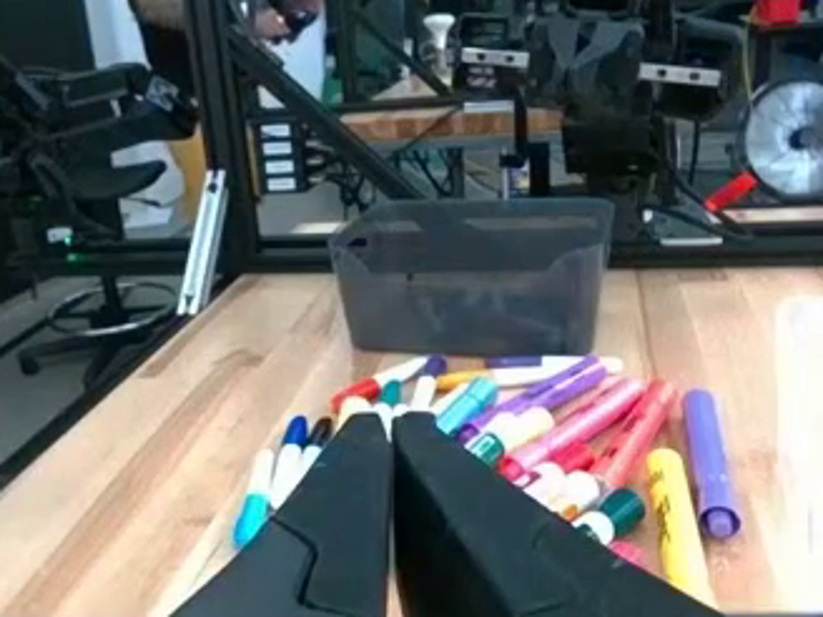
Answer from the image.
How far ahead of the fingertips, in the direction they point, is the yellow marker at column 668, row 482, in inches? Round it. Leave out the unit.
10
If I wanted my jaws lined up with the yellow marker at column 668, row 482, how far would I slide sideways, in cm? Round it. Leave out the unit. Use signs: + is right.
+16
